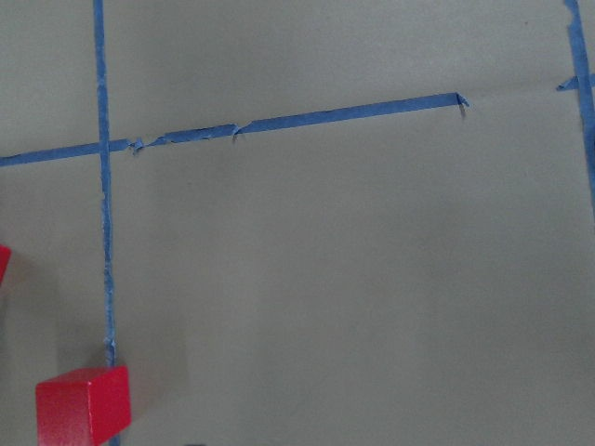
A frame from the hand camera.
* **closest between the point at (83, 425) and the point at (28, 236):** the point at (83, 425)
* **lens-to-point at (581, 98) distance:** 0.322 meters
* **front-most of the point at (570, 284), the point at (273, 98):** the point at (570, 284)
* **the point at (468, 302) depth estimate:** 0.325 meters
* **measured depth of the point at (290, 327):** 0.348 meters
